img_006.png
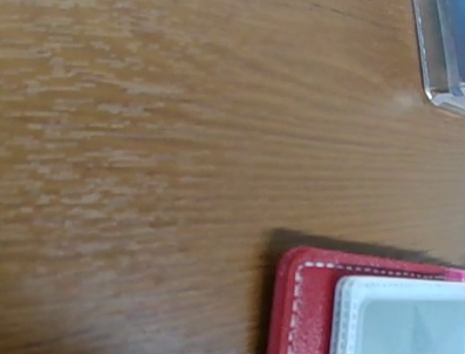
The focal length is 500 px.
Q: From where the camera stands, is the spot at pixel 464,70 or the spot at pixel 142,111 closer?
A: The spot at pixel 142,111.
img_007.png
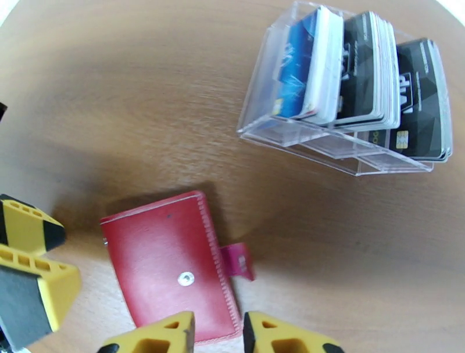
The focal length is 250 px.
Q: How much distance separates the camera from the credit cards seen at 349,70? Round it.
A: 0.12 m.
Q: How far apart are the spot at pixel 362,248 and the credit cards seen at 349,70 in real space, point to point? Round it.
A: 0.13 m.
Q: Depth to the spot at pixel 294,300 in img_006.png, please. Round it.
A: 0.09 m.
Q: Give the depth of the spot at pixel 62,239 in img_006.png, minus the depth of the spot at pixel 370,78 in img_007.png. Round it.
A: -0.03 m.
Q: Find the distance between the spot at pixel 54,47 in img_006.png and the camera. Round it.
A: 0.07 m.
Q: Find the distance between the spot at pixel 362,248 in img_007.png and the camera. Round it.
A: 0.16 m.
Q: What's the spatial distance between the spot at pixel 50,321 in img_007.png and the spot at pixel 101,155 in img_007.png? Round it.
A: 0.13 m.
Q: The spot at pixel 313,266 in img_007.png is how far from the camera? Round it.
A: 0.16 m.
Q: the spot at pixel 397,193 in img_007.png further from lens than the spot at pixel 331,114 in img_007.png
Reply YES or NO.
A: YES.
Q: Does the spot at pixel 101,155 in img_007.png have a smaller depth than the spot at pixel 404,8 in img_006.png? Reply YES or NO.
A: NO.
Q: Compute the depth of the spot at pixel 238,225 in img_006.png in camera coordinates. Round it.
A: 0.09 m.
